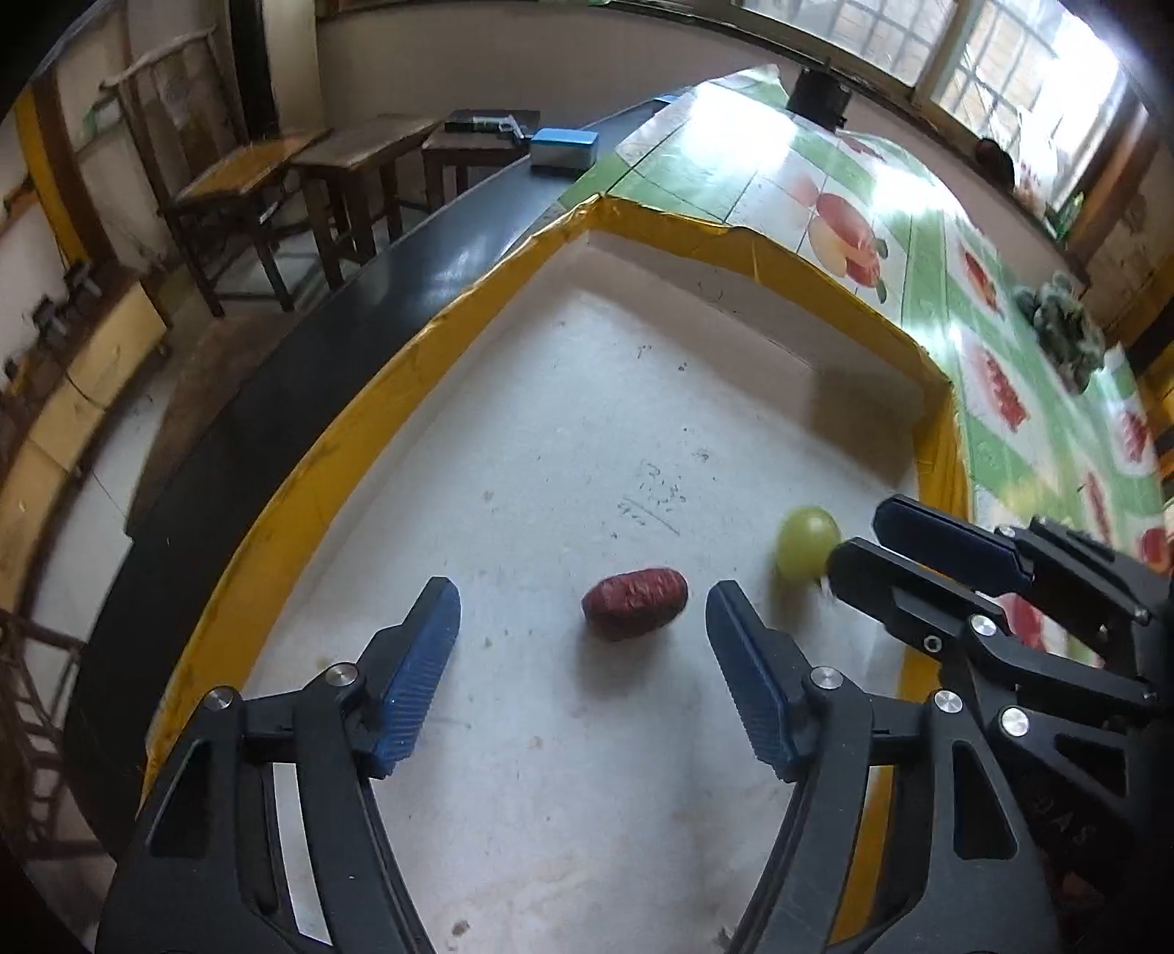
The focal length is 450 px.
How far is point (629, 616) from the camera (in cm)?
11.5
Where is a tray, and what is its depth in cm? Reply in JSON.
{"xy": [309, 478], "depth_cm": 9.6}
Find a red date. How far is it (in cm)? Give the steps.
Location: (635, 604)
Endpoints: (585, 615), (688, 592)
Size in pixels = √((688 − 585)² + (615 − 592)²) = 106 px
Physical size ≈ 2.9 cm
Depth = focal length × physical size ÷ size in pixels = 450 × 2.9 ÷ 106 = 12.3 cm
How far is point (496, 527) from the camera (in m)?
0.14
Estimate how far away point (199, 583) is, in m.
0.11
